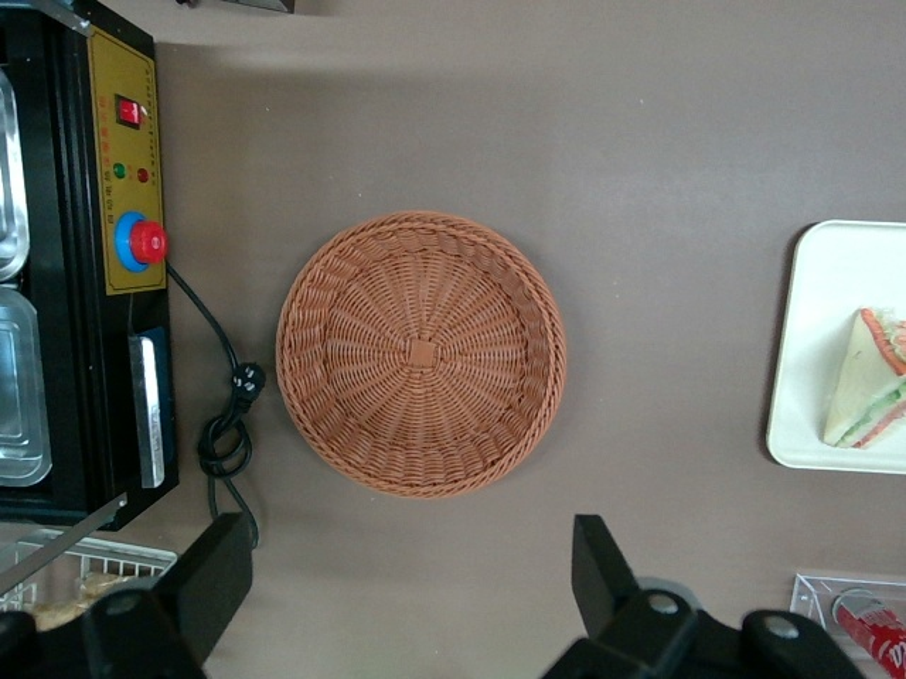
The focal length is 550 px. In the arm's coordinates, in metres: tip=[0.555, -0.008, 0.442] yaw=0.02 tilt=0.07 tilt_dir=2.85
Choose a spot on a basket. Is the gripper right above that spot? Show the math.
Basket: pixel (422, 345)
Where the gripper would land: (468, 338)
Gap right in the image: about -0.049 m
Gap up in the image: about -0.008 m
Image right, in the arm's axes = (cos(yaw), sin(yaw)) = (cos(0.02), sin(0.02)) = (1.000, 0.020)
Image up, in the arm's axes = (-sin(yaw), cos(yaw)) = (-0.020, 1.000)
Move = gap right * image right + gap up * image up = -0.049 * (1.000, 0.020) + (-0.008) * (-0.020, 1.000) = (-0.049, -0.009) m
Target = tip + move = (0.555, -0.008) + (-0.049, -0.009) = (0.506, -0.017) m
Distance to move = sqrt((-0.049)^2 + (-0.009)^2) = 0.050 m
Lined up (within 0.02 m)? 0.050 >= 0.02, so no
